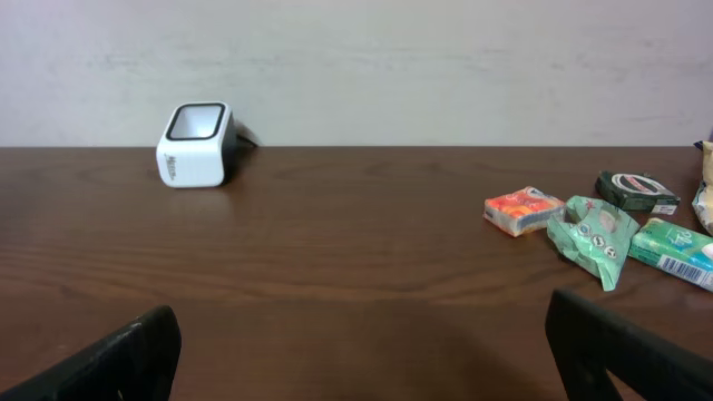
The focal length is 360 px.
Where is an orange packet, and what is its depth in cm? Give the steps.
Position in the image: (521, 209)
Edge pixels: (490, 221), (559, 200)
Size in pixels = sqrt((559 - 490)^2 + (221 - 200)^2) = 72 px
Physical size ≈ 7.9 cm
Distance from the camera = focal length * physical size / size in pixels = 360 * 7.9 / 72 = 39.5 cm
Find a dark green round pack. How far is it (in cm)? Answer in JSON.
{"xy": [636, 191], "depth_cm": 43.2}
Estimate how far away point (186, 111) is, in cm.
51.3
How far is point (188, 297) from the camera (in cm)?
33.0
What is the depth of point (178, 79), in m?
0.555
